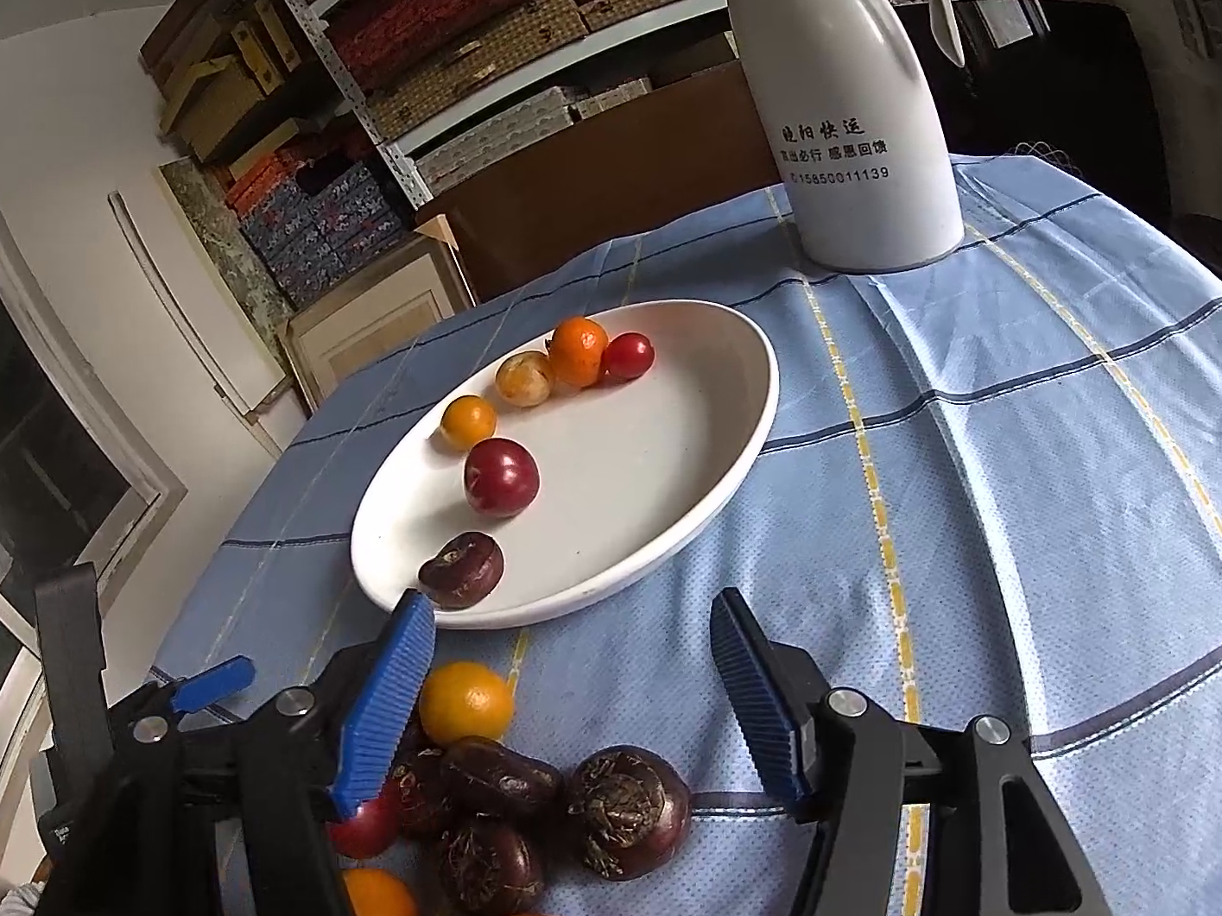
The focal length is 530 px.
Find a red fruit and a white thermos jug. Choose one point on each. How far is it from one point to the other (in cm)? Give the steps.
Red fruit: at (501, 479), depth ≈ 26.8 cm
White thermos jug: at (837, 82), depth ≈ 23.9 cm
Gap across the image ≈ 31.9 cm
Depth gap = 26.8 - 23.9 = 2.9 cm
Distance = sqrt(gap across the image^2 + depth gap^2) = sqrt(31.9^2 + 2.9^2) = 32.0 cm
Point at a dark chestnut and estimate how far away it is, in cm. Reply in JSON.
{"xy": [625, 799], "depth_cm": 13.0}
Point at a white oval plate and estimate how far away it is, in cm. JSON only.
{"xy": [640, 460], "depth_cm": 27.5}
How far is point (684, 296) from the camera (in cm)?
41.8
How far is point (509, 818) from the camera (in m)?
0.139
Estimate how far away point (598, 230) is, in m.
1.110
